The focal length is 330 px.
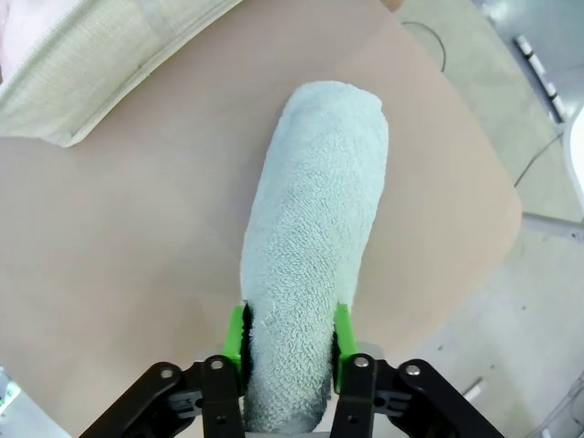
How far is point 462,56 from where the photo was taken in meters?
1.175

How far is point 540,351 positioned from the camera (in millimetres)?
1476

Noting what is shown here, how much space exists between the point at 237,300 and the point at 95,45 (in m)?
0.233

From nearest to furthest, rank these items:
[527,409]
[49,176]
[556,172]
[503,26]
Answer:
1. [49,176]
2. [503,26]
3. [556,172]
4. [527,409]

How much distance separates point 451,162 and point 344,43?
5.90 inches

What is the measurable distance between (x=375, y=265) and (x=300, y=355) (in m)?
0.199

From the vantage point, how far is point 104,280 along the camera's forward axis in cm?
27.3

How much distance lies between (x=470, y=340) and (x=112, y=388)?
1572 millimetres

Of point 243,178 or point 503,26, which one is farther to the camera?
point 503,26

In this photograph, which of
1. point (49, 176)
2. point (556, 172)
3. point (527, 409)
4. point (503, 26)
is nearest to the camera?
point (49, 176)

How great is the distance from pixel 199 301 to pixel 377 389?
0.222 metres

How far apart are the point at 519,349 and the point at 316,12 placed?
6.376 ft

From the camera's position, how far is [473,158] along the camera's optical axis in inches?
11.56

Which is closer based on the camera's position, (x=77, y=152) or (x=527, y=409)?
(x=77, y=152)

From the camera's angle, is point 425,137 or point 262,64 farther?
point 425,137

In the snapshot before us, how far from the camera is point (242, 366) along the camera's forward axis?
105 millimetres

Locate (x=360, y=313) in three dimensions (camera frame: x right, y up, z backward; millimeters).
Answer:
(65, -90, -302)

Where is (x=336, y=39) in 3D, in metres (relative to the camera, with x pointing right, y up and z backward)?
(0.040, 0.160, -0.266)

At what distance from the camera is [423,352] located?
134.6 cm

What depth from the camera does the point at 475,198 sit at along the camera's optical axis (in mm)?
299

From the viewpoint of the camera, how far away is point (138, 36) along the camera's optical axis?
7.41 inches

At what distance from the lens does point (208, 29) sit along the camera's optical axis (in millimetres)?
253

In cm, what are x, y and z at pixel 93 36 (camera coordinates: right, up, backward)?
(-11.7, 10.9, -15.0)
